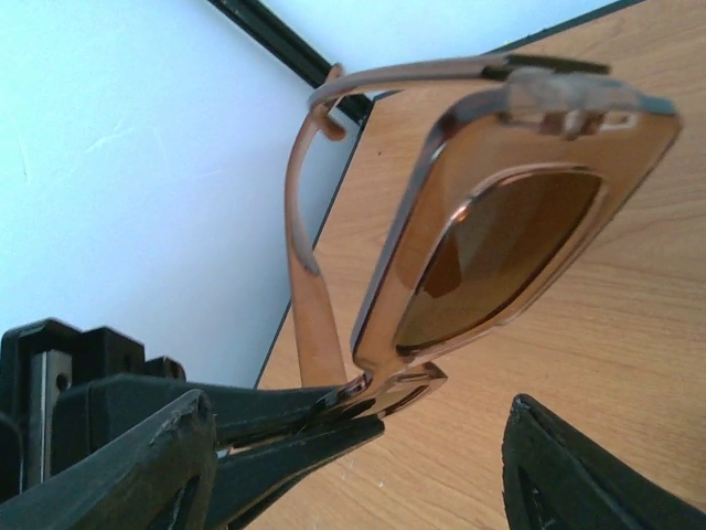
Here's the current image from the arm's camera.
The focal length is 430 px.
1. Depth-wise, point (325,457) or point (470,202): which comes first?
Point (470,202)
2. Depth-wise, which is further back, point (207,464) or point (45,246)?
Point (45,246)
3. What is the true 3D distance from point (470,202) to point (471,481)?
250 mm
